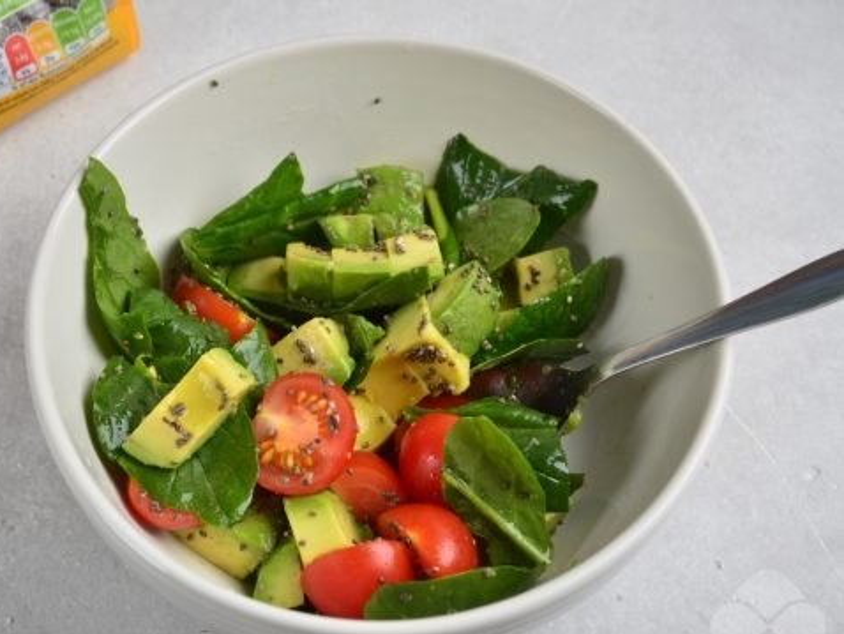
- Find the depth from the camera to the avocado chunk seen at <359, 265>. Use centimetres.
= 44.2
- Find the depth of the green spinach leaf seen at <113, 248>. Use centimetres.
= 43.7
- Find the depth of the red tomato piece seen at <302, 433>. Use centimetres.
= 40.1
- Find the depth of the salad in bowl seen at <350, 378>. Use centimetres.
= 43.2
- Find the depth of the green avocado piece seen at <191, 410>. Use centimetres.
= 40.1
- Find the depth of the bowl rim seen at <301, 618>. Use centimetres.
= 36.4
